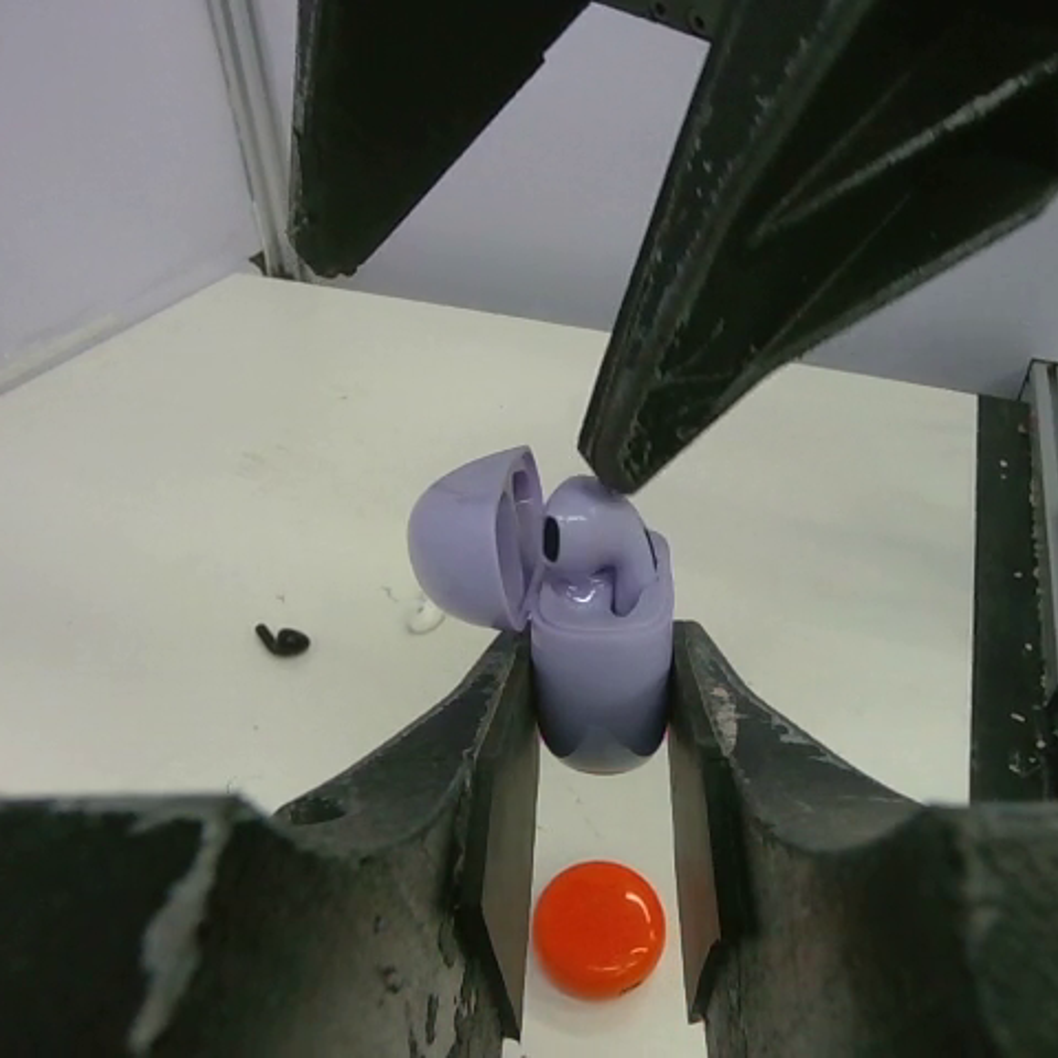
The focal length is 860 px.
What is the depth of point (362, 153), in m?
0.149
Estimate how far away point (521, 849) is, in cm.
10.6
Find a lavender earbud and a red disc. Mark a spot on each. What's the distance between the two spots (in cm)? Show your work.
Lavender earbud: at (576, 571), depth: about 12.0 cm
Red disc: at (596, 931), depth: about 30.6 cm
Offset across the image: about 13.8 cm
Depth offset = 30.6 - 12.0 = 18.6 cm
Total distance = sqrt(offset across the image^2 + depth offset^2) = sqrt(13.8^2 + 18.6^2) = 23.2 cm
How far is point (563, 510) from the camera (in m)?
0.122
